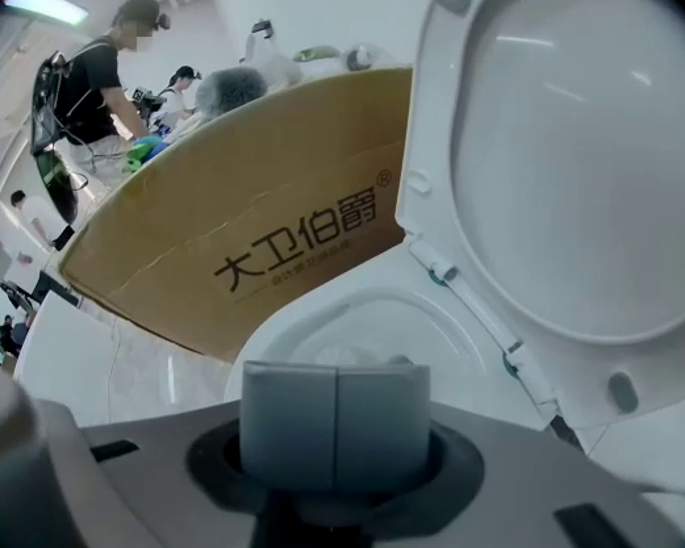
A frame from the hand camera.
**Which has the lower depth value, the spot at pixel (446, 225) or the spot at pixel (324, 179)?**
the spot at pixel (446, 225)

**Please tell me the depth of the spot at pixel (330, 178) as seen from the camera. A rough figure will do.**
0.32 meters

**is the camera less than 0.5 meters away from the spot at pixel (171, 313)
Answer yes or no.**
yes

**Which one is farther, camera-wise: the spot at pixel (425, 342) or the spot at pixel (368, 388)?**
the spot at pixel (425, 342)

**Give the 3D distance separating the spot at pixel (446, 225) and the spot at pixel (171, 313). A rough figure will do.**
0.50 meters

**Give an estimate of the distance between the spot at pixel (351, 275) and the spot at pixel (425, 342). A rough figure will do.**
0.17 meters

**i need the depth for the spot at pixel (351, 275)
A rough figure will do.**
0.33 meters

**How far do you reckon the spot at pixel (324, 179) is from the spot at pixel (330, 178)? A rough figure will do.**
0.01 meters

